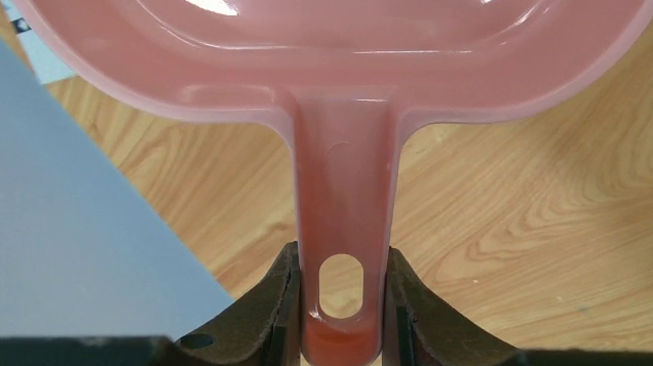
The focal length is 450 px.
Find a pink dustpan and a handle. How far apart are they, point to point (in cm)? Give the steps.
Pink dustpan: at (343, 47), depth ≈ 11.4 cm
Handle: at (346, 136), depth ≈ 10.6 cm
Difference across the image ≈ 2.4 cm
Depth difference = 11.4 − 10.6 = 0.8 cm
Straight-line distance = √(difference across the image² + depth difference²) = √(2.4² + 0.8²) = 2.5 cm
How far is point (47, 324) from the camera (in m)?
0.353
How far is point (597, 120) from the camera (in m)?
0.204
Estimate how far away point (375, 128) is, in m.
0.105
